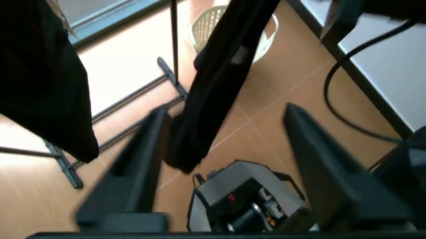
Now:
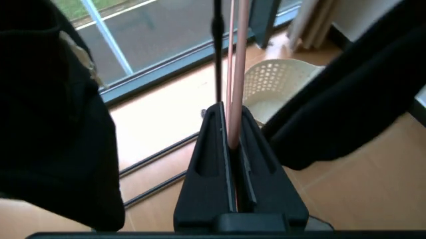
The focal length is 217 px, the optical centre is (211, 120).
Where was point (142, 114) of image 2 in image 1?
[95, 64]
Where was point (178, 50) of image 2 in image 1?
out of view
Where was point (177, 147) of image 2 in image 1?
[137, 94]
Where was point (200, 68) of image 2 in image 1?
[150, 13]
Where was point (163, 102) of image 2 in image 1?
[116, 51]
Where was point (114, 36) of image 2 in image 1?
out of view
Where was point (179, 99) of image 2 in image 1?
[132, 47]
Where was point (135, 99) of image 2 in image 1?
[84, 49]
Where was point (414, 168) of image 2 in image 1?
[330, 98]
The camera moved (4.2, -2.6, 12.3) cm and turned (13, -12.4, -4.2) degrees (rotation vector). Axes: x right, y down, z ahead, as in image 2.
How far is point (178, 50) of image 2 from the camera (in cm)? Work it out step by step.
Match in image 1: out of view, so can't triangulate
Estimated depth ≈ 137.5 cm
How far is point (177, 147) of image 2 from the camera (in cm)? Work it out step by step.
Match in image 1: (137, 94)
Lens distortion: small
With the camera's turn undone = (137, 94) rotated by (-13, 12.4, 4.2) degrees = (187, 140)
Disparity in x = 187 − 177 = 10 px
Pixels from centre = 187 − 211 = -24 px
Depth = (focal length × move right − pixels from centre × move ahead) ÷ disparity = (217 × 4.2 − (-24) × 12.3) ÷ 10 = (911.4 − (-295.2)) ÷ 10 = 1206.6 ÷ 10 = 120.7 cm
